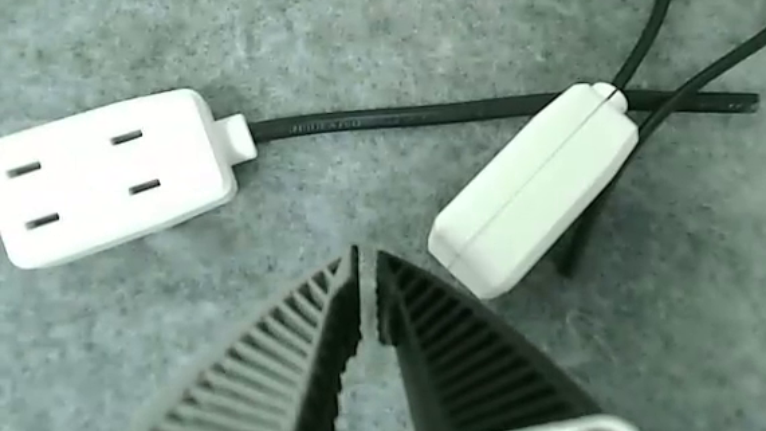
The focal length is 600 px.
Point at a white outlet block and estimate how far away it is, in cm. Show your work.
Location: (107, 177)
Edge pixels: (101, 107), (141, 237)
Size in pixels = sqrt((141 - 101)^2 + (237 - 107)^2) = 136 px
Actual size ≈ 3.1 cm
Distance from the camera = focal length * actual size / size in pixels = 600 * 3.1 / 136 = 13.7 cm
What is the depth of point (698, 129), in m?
0.158
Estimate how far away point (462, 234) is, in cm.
12.5
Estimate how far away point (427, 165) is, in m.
0.157
